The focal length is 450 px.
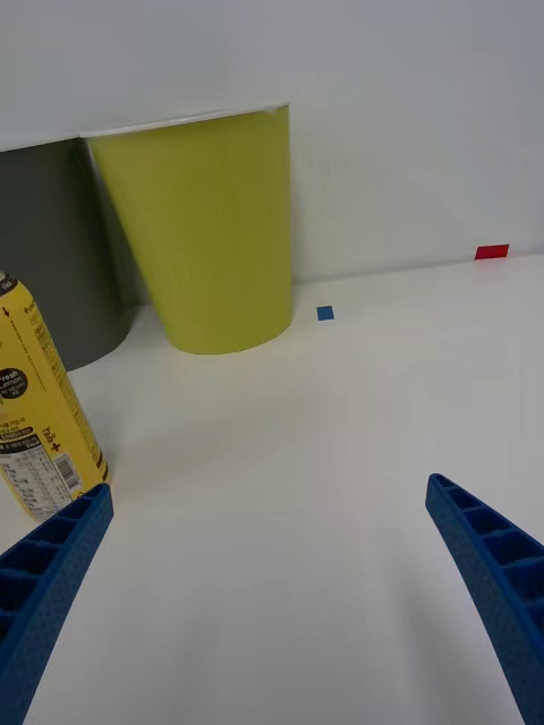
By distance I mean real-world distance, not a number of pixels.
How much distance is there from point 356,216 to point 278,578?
48.7 centimetres

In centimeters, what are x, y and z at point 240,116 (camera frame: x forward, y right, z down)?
(37.2, -2.2, -21.1)

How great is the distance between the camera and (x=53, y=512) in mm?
306

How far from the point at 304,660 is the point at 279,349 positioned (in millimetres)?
321

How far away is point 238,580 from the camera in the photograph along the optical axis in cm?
25.9

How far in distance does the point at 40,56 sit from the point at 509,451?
0.60 m

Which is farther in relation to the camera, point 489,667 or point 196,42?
point 196,42

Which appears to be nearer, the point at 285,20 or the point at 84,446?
the point at 84,446

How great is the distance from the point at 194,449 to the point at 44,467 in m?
0.12

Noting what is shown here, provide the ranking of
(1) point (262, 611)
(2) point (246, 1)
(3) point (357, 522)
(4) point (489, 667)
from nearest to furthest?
(4) point (489, 667)
(1) point (262, 611)
(3) point (357, 522)
(2) point (246, 1)

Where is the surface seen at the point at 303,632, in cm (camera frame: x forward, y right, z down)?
(22.9, 1.8, 13.8)

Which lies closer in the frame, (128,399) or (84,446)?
(84,446)

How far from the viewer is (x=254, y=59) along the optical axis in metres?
0.49

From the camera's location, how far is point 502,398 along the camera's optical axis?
370 mm

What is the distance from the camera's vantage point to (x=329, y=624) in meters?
0.23

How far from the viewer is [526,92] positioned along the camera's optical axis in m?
0.52

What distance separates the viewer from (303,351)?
1.577ft

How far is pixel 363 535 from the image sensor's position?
27.4 centimetres

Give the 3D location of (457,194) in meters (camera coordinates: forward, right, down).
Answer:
(0.588, 0.253, -0.229)

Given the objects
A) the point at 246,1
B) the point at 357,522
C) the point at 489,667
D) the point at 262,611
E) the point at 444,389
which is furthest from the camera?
the point at 246,1

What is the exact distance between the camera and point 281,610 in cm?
24.1

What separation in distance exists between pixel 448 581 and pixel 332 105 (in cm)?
51.2

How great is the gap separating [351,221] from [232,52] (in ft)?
0.80
